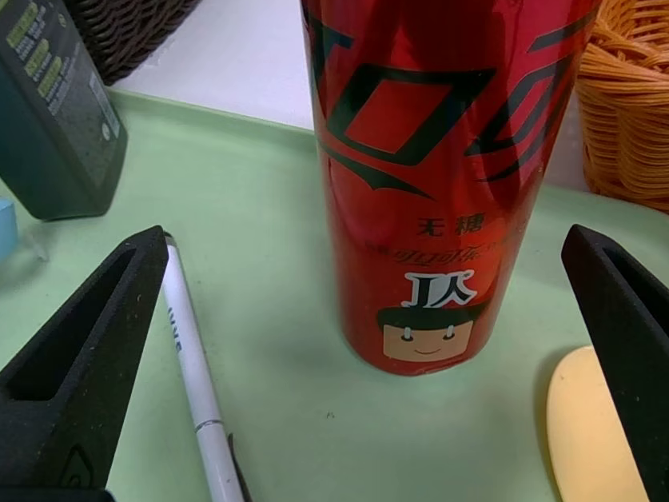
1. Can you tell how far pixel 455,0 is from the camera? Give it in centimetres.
7.9
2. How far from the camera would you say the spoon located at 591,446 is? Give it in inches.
6.2
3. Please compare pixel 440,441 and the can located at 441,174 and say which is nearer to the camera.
can located at 441,174
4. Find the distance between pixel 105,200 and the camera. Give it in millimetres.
240
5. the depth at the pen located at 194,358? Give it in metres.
0.185
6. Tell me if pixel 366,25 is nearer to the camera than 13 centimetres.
Yes.
